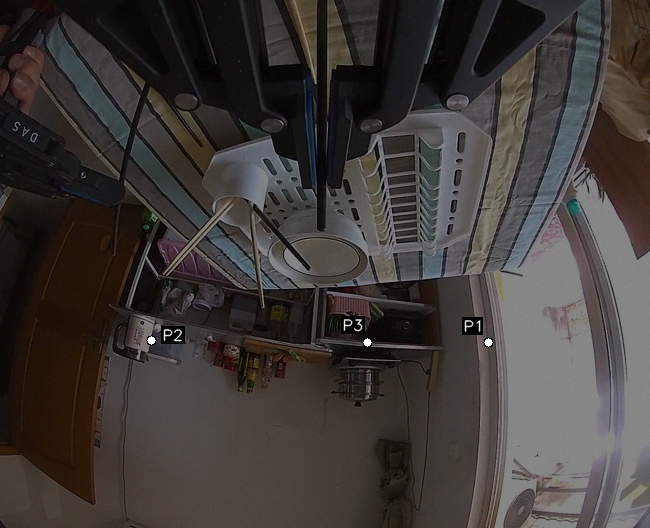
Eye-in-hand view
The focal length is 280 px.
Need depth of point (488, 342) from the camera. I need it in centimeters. about 120.5cm
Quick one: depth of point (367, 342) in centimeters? about 136.6cm
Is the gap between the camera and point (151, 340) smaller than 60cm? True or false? false
